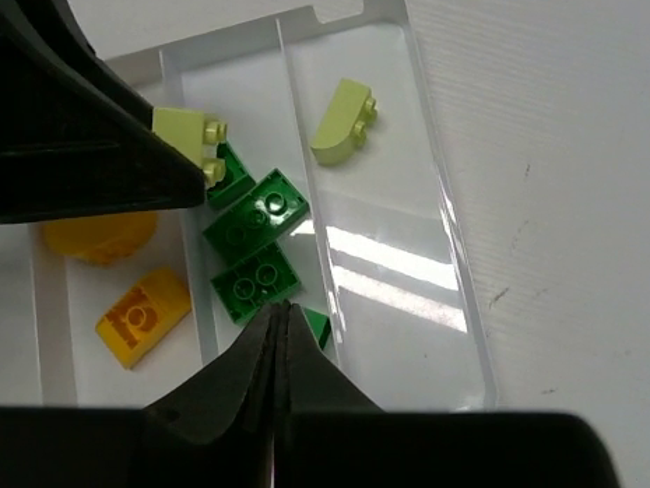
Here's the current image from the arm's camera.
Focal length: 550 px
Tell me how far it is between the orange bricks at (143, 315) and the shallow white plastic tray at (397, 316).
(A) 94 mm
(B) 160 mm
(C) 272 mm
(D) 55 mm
B
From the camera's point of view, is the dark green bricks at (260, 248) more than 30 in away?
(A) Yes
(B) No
B
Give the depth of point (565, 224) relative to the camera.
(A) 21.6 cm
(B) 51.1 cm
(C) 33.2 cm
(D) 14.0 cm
C
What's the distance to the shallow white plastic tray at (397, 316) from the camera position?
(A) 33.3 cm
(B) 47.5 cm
A
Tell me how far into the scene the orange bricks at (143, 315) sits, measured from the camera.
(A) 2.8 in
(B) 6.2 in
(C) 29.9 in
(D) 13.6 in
D
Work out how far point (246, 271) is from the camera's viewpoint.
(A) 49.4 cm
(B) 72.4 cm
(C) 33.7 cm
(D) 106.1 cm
C
